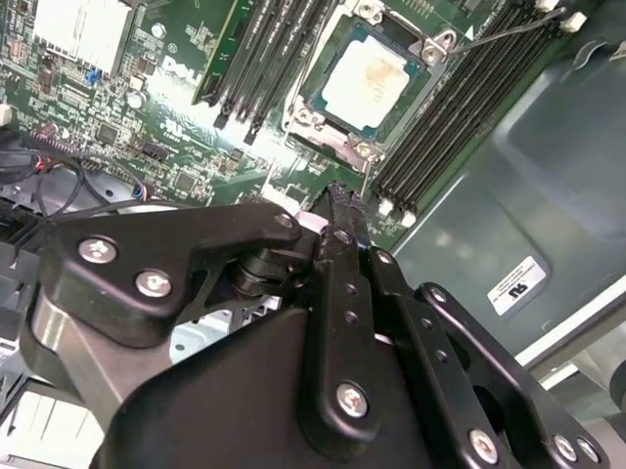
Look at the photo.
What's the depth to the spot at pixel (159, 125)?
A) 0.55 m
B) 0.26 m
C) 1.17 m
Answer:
B
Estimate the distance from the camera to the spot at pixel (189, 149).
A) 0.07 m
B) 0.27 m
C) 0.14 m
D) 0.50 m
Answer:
B
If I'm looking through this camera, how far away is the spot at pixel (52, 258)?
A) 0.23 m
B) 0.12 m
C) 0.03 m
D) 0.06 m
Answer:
D
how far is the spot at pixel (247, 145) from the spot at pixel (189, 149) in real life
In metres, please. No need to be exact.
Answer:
0.04 m
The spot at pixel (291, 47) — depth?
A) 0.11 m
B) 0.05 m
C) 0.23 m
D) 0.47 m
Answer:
C
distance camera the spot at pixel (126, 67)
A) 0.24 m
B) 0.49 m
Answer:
A
